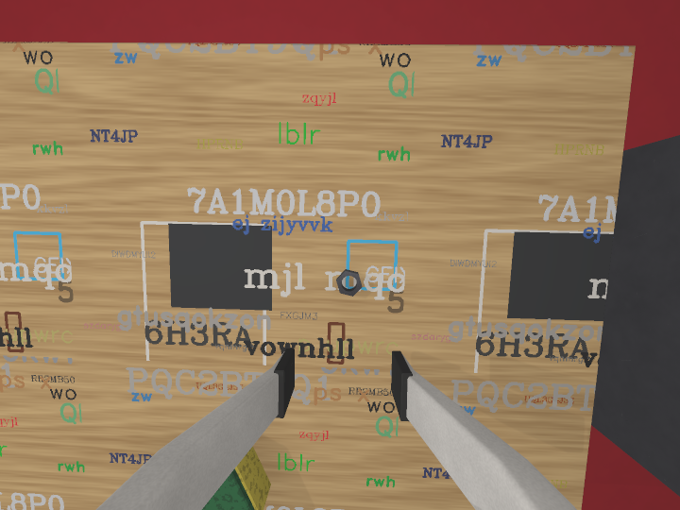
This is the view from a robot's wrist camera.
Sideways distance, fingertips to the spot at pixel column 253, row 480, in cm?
left: 7.6 cm

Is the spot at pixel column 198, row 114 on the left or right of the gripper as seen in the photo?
left

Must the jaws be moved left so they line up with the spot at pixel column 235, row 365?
yep

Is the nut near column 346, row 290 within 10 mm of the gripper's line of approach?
nope

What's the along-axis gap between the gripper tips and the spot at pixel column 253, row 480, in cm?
6.7 cm

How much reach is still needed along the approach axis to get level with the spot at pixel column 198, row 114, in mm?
74 mm

